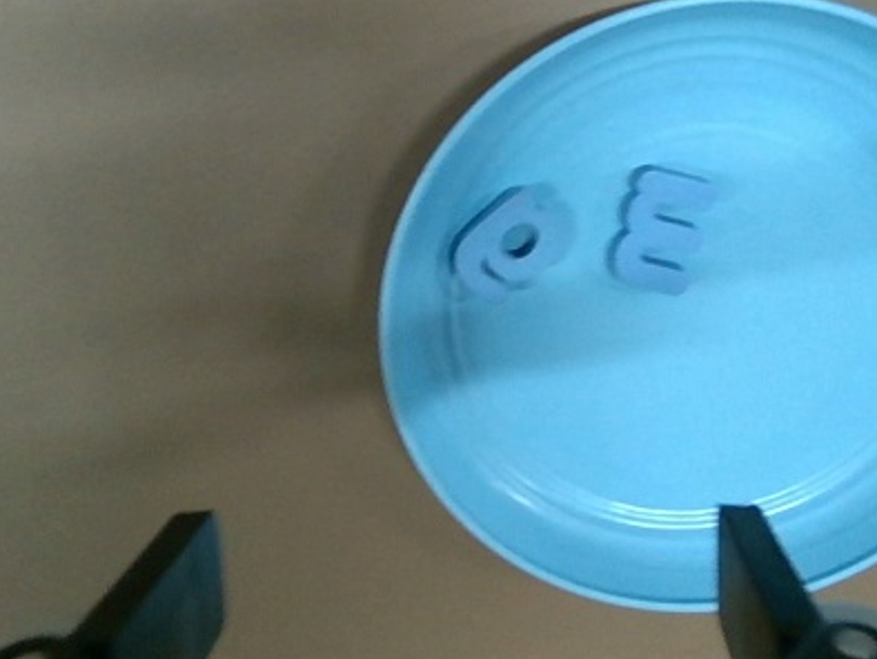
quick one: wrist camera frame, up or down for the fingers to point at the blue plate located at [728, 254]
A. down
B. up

B

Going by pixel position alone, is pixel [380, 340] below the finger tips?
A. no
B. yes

A

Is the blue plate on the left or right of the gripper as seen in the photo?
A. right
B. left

A

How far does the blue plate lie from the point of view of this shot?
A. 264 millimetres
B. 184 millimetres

A

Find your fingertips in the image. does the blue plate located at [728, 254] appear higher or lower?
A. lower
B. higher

B

